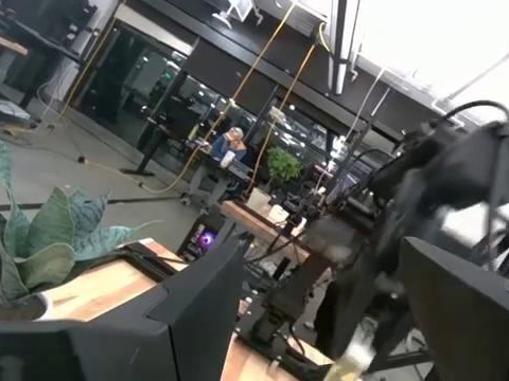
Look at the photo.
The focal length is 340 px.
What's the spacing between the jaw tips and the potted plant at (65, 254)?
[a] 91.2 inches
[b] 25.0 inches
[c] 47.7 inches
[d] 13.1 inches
d
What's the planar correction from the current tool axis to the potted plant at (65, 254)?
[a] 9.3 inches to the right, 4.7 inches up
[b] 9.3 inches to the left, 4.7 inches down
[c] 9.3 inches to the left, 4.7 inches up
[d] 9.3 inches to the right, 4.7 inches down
b
